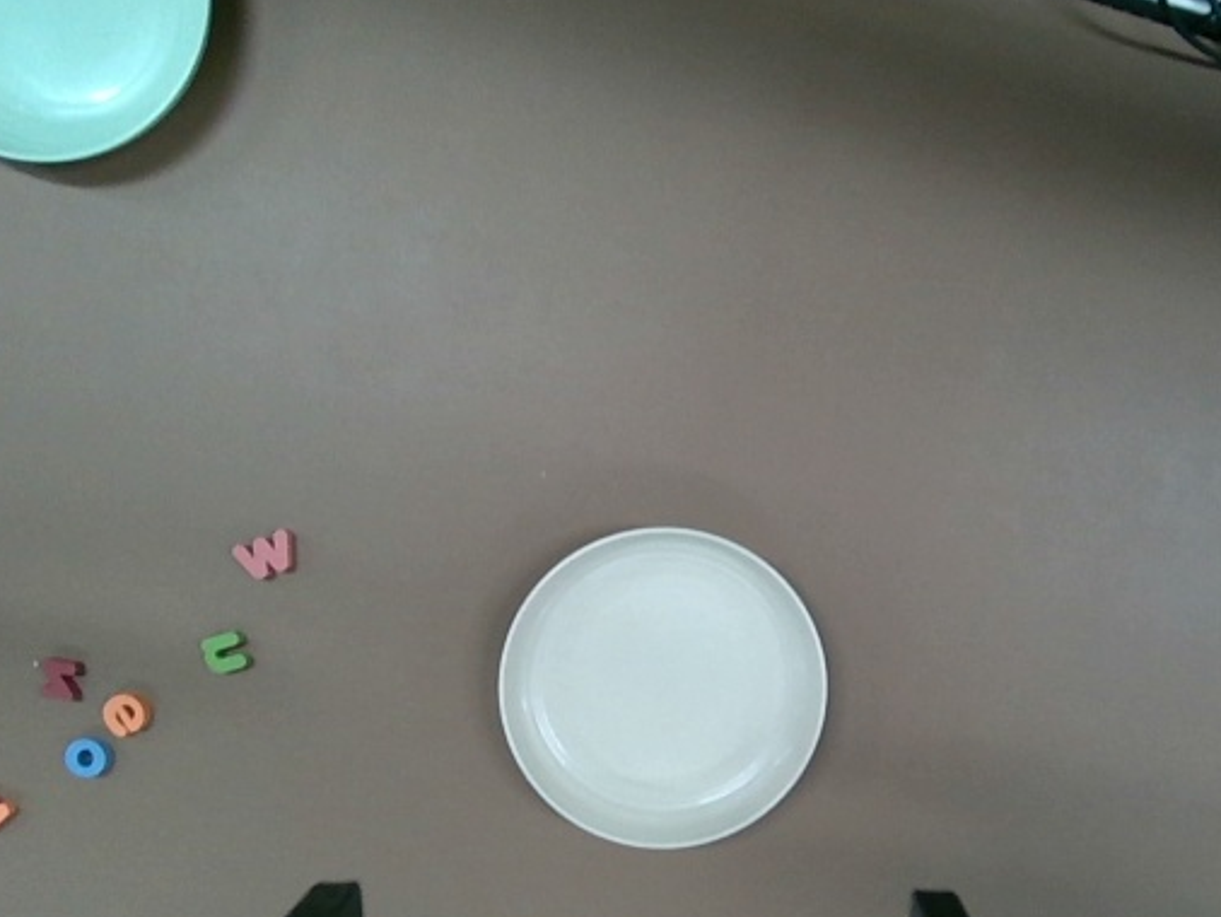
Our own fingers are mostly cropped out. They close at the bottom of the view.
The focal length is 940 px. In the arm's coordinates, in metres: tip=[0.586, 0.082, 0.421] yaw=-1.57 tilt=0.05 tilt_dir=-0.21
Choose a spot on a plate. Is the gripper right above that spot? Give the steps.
Plate: pixel (664, 674)
Where the gripper would land: (675, 619)
Gap right in the image ~ -0.007 m
Gap up in the image ~ -0.035 m
Image right, in the arm's axes = (cos(yaw), sin(yaw)) = (cos(-1.57), sin(-1.57)) = (0.001, -1.000)
Image up, in the arm's axes = (-sin(yaw), cos(yaw)) = (1.000, 0.001)
Move = gap right * image right + gap up * image up = -0.007 * (0.001, -1.000) + (-0.035) * (1.000, 0.001) = (-0.035, 0.007) m
New position = tip + move = (0.586, 0.082) + (-0.035, 0.007) = (0.551, 0.089) m
Distance to move = sqrt((-0.035)**2 + 0.007**2) = 0.036 m
Lined up (within 0.02 m)? 0.036 >= 0.02, so no
